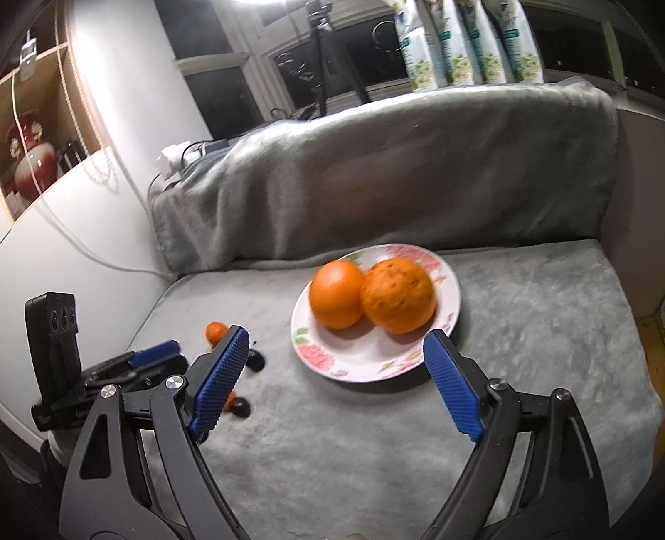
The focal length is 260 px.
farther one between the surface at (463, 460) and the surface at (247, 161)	surface at (247, 161)
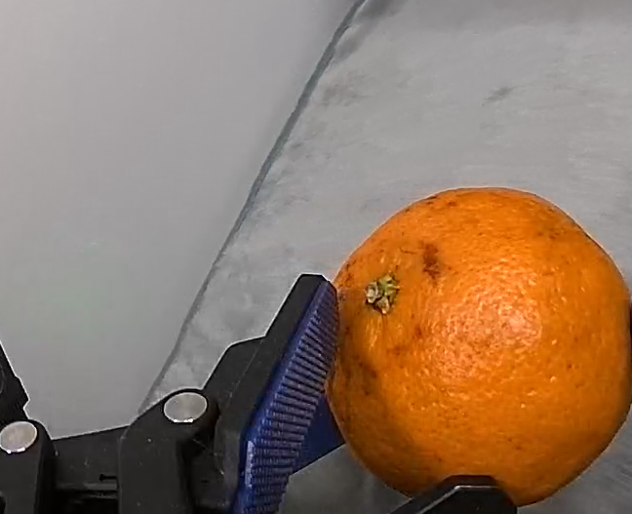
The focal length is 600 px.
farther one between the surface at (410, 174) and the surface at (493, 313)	surface at (410, 174)
